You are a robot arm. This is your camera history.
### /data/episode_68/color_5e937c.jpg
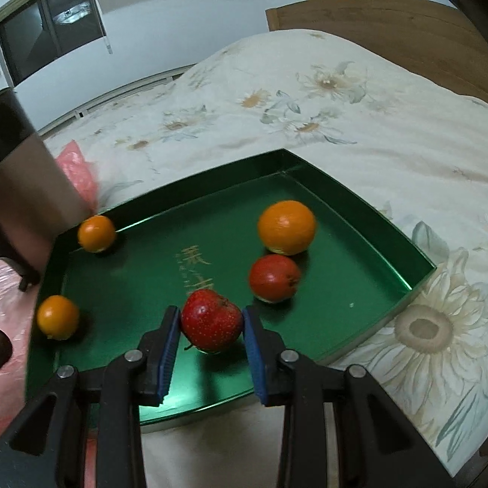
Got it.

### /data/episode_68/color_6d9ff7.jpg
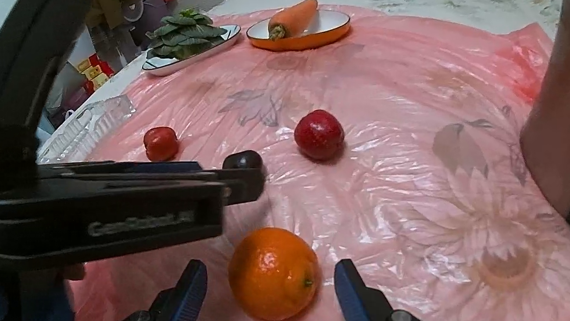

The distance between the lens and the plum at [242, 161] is 0.179 meters.
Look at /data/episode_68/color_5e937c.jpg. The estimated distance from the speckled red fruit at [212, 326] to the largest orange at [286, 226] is 0.091 meters.
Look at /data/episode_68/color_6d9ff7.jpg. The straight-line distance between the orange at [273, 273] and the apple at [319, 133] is 0.102 meters.
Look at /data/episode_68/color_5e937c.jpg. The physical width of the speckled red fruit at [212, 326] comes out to 0.031 meters.
